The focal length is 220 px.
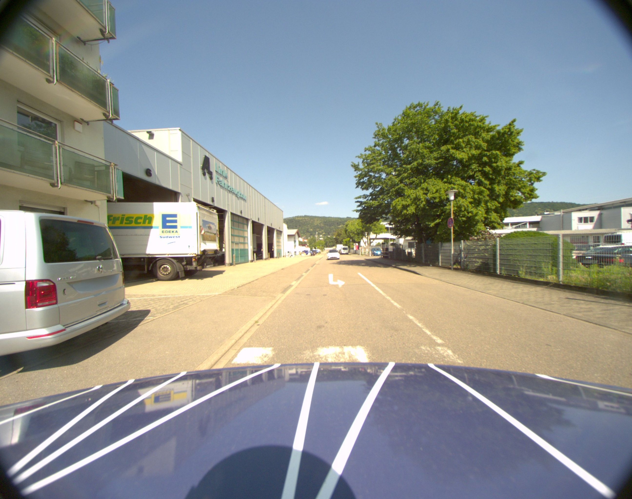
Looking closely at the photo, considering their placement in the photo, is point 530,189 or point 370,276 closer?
point 370,276

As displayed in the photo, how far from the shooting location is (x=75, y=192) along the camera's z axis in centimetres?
628

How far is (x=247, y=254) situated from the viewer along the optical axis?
937 inches

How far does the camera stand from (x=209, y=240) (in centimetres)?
1140

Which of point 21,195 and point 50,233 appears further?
point 21,195

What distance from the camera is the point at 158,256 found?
9.96 m

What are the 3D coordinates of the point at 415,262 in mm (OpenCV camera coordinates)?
(8190, 850, 18538)

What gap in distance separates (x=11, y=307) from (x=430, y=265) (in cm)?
1817

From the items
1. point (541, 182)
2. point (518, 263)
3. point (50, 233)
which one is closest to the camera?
point (50, 233)

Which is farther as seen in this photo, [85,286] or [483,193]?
[483,193]

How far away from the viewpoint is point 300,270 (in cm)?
1714

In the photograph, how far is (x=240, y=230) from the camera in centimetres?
2195

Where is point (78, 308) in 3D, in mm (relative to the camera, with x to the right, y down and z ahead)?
(-3222, 755, 2993)

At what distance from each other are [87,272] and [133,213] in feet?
28.0

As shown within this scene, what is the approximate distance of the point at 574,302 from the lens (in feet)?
19.3

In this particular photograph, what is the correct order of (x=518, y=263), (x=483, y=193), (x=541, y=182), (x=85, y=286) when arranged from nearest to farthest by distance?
(x=85, y=286)
(x=518, y=263)
(x=483, y=193)
(x=541, y=182)

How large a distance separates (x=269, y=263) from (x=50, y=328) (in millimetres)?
21405

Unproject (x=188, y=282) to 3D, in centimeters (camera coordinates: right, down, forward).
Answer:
(-629, 148, 1081)

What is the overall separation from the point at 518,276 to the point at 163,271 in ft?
49.6

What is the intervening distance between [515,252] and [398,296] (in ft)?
18.7

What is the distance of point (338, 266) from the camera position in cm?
2013

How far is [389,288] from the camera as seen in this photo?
877 centimetres

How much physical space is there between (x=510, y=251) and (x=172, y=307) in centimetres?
1233
